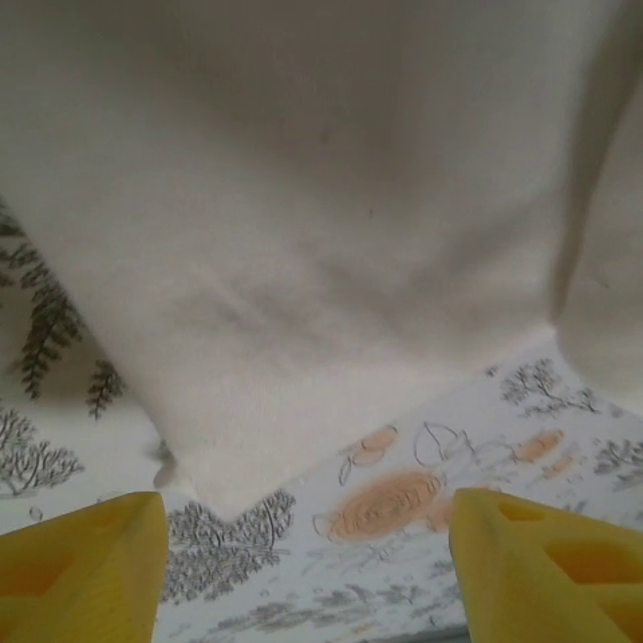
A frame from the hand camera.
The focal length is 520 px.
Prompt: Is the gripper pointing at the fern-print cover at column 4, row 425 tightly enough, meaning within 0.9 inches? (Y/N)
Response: N

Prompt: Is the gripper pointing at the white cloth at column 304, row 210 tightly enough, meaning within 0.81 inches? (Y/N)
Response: N

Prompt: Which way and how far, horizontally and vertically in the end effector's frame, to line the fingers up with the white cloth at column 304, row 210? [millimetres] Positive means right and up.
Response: [-1, 50]

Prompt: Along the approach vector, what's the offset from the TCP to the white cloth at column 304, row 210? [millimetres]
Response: 18

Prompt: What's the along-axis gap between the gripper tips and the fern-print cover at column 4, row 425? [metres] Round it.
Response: 0.01

